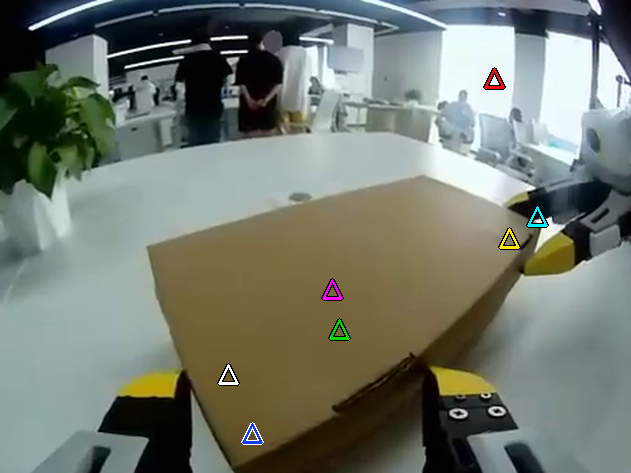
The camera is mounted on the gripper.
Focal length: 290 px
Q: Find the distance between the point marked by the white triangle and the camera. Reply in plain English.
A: Close to 91 mm.
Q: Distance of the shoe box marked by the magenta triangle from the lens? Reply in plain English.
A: The camera is 134 mm from the shoe box marked by the magenta triangle.
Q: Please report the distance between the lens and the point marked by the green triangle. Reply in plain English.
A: Estimated at 112 mm.
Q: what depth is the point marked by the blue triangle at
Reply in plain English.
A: Depth: 73 mm.
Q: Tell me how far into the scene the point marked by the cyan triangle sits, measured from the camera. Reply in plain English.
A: Looks like 228 mm.
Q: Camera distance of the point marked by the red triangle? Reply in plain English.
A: Approximately 3703 mm.
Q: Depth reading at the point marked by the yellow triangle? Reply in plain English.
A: It's roughly 180 mm from the lens.
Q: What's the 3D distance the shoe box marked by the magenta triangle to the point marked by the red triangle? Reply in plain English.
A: 5483 mm
